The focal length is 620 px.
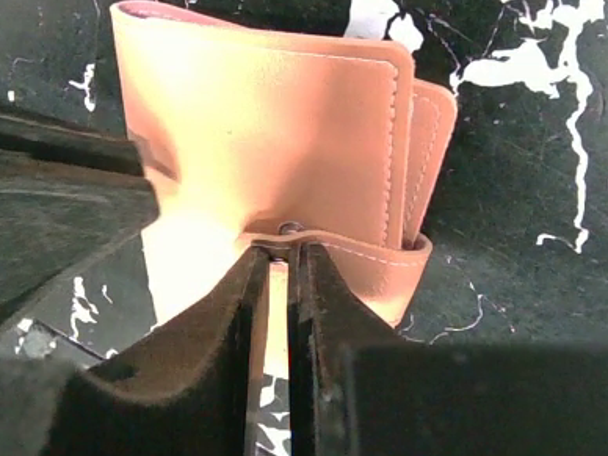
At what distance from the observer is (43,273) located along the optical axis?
13.1 centimetres

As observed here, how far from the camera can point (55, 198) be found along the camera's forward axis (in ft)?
0.39

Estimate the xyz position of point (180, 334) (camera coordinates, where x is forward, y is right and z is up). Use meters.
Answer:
(0.091, -0.018, -0.015)

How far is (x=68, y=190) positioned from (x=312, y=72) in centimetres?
5.3

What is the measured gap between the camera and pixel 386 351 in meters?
0.04

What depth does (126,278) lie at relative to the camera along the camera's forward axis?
0.22 m

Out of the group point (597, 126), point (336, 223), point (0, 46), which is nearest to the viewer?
point (597, 126)

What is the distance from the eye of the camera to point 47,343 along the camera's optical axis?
0.28 m

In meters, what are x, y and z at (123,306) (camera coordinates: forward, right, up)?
(0.231, -0.067, -0.029)

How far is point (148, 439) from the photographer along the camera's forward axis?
50mm

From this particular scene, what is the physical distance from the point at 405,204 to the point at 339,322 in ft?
0.17

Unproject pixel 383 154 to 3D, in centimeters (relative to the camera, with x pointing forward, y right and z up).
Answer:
(13.1, 1.7, 1.6)

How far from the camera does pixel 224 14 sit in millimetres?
139

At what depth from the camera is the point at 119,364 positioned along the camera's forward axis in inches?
3.13

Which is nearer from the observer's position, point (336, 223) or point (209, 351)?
point (209, 351)

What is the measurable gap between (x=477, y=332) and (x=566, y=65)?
81mm

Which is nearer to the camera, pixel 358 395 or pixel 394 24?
pixel 358 395

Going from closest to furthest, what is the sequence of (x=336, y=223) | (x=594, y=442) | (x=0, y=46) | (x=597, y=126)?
(x=594, y=442) < (x=597, y=126) < (x=336, y=223) < (x=0, y=46)

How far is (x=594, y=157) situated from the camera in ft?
0.41

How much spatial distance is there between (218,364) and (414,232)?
8.2cm

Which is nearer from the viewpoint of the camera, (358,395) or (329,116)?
(358,395)

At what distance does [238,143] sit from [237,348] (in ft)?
0.19
